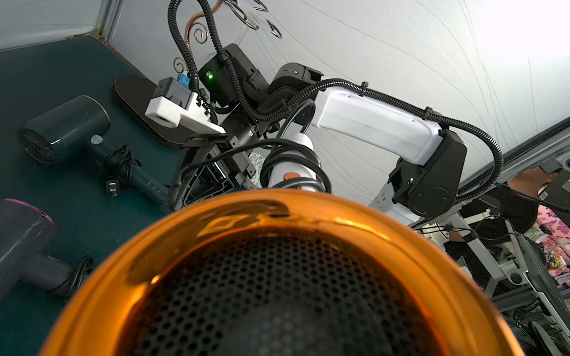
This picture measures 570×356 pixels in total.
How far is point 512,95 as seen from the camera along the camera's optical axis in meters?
0.62

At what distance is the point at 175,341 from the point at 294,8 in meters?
0.67

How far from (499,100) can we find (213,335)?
797 mm

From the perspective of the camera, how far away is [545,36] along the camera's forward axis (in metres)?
0.55

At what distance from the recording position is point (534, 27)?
21.46 inches

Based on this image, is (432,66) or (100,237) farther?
(432,66)

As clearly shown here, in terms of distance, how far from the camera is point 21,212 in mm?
306

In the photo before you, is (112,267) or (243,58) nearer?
(112,267)

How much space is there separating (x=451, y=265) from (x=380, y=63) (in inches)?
25.57

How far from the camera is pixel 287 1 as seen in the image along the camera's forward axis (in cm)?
58.8

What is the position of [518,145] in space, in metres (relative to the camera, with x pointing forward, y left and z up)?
(0.680, -0.587, 0.079)

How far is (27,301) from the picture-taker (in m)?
0.32

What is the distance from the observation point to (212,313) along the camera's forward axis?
0.07 metres

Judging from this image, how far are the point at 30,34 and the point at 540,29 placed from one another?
1048mm

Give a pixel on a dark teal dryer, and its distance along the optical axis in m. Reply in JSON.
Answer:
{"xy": [68, 129], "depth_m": 0.403}

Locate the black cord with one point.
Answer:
(317,171)

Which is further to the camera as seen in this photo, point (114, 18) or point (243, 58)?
point (114, 18)

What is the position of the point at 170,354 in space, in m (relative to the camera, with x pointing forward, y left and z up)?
(0.059, 0.026, -0.037)

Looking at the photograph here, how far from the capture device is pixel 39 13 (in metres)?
0.50
